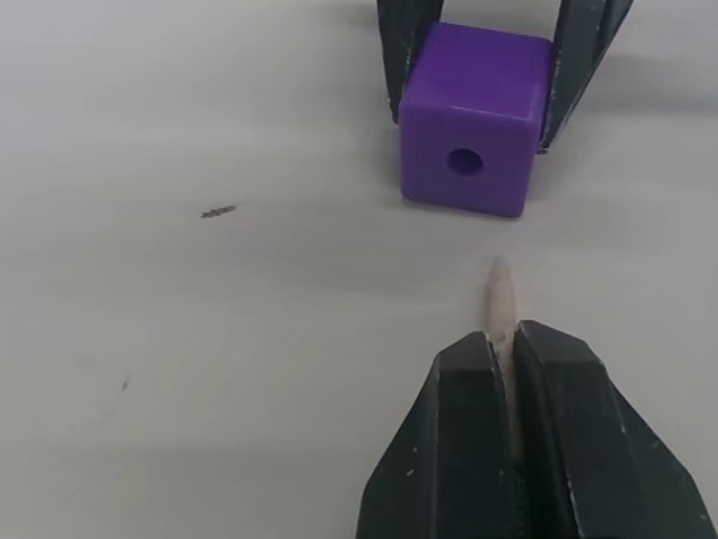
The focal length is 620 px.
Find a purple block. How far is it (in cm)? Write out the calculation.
Pixel: (474, 96)
Opposite edges: (401, 106), (540, 130)
Apparent size = √((540 − 401)² + (130 − 106)²) = 141 px
True size ≈ 2.9 cm
Distance = focal length × true size ÷ apparent size = 620 × 2.9 ÷ 141 = 12.8 cm
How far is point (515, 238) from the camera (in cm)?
13.7
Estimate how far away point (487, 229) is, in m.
0.139
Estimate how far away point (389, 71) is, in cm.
13.9
